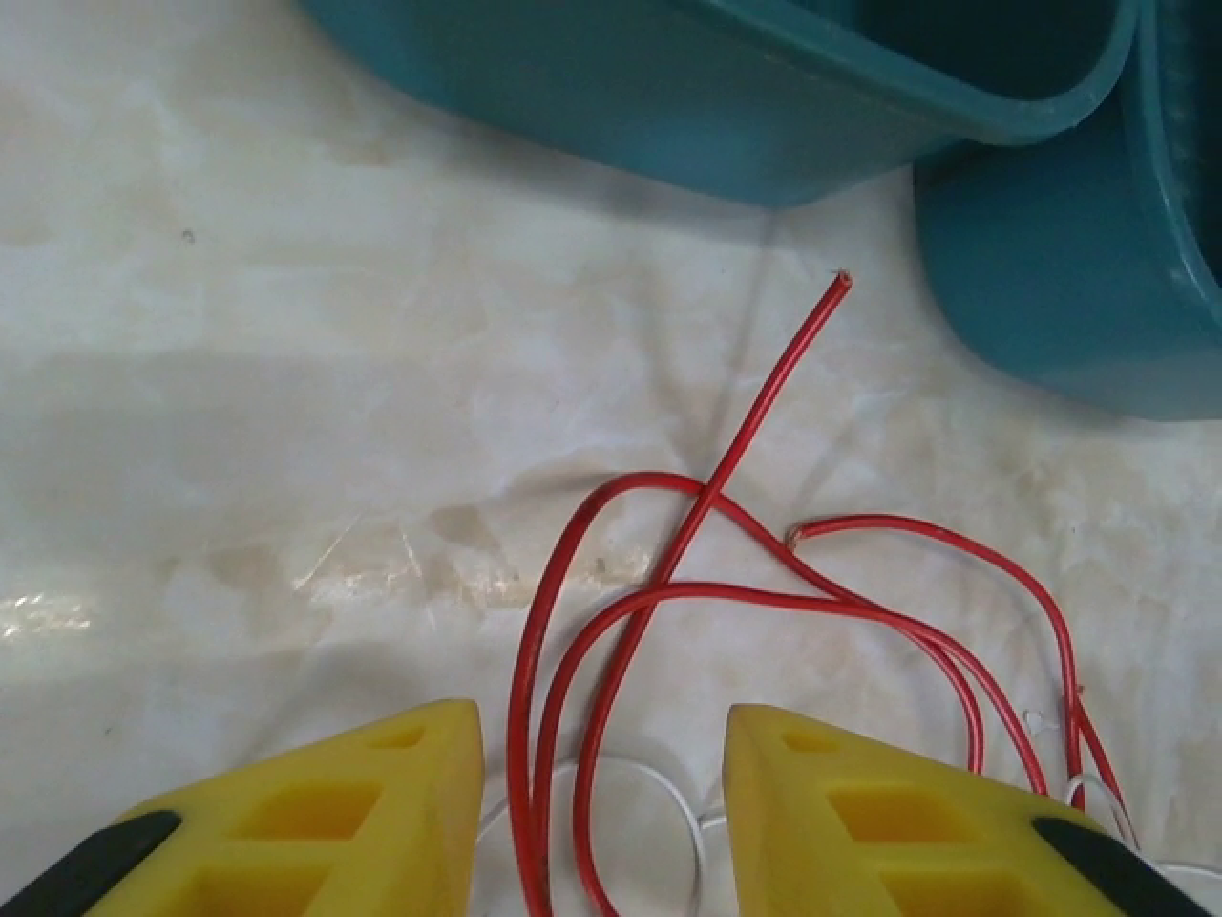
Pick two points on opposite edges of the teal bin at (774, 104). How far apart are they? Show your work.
Physical size ≈ 11.6 cm
Opposite edges: (432, 103), (1096, 103)
Apparent size = 1096 - 432 = 664 px
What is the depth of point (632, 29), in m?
0.100
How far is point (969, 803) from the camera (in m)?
0.067
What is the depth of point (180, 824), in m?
0.063
